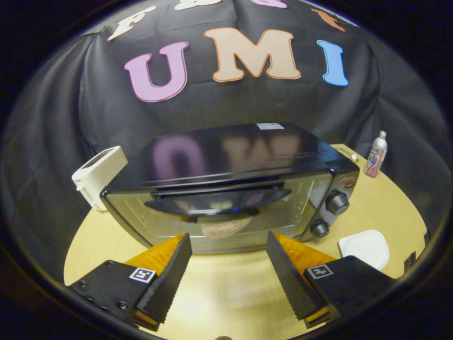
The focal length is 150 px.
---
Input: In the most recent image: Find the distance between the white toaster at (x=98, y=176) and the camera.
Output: about 32.7 cm
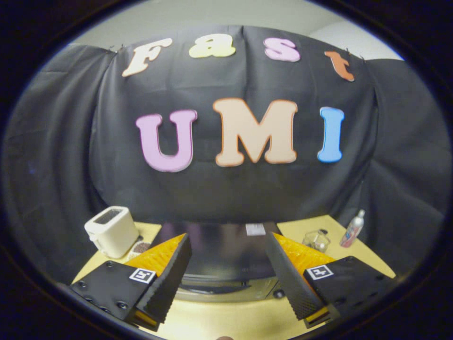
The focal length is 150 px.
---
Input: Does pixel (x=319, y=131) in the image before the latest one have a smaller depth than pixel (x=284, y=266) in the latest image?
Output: no
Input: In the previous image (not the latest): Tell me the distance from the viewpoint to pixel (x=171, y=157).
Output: about 20.0 cm
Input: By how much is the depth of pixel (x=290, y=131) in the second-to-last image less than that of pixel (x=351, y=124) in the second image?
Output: 33.6 cm
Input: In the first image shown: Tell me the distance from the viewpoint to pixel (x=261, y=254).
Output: about 23.1 cm
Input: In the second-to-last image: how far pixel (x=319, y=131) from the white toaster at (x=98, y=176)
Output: about 88.1 cm
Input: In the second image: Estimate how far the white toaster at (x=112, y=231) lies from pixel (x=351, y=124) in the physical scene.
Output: about 118.1 cm
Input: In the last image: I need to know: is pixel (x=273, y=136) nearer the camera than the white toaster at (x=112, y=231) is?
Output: no
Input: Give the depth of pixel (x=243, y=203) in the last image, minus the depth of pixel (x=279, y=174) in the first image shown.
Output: 55.6 cm
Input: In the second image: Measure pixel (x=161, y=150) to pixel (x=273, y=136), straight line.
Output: about 49.0 cm
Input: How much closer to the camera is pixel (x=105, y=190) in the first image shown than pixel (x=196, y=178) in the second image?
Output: 52.1 cm
